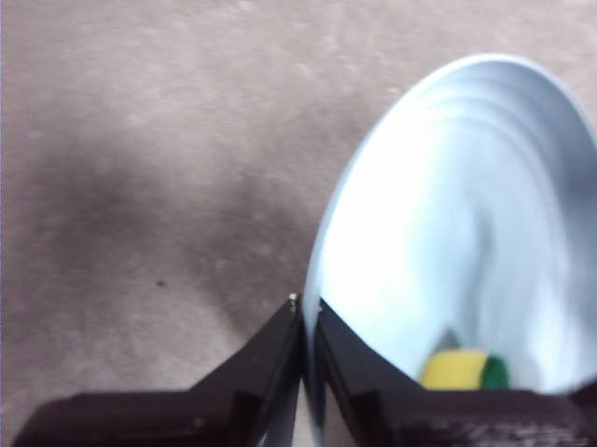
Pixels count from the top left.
The sponge near (x=462, y=371) is at a depth of 0.18 metres.
Point (x=344, y=234) is at a depth of 0.15 metres.
Point (x=265, y=327) is at a depth of 0.11 metres.
Point (x=219, y=185) is at a depth of 0.27 metres.
Point (x=50, y=381) is at a depth of 0.21 metres.
Point (x=545, y=317) is at a depth of 0.20 metres.
